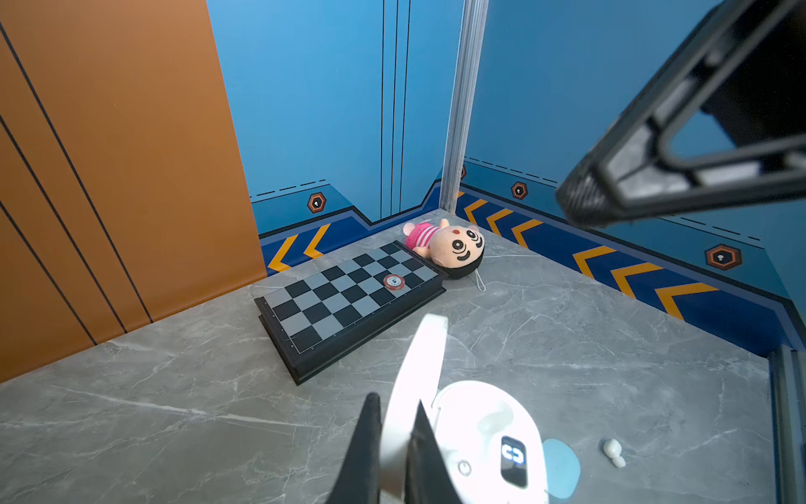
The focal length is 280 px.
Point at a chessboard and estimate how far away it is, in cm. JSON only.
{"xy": [323, 316], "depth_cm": 45.2}
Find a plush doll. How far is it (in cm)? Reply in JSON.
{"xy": [451, 245], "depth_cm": 56.6}
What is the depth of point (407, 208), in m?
0.85
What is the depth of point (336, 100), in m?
0.57
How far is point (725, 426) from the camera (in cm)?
37.2
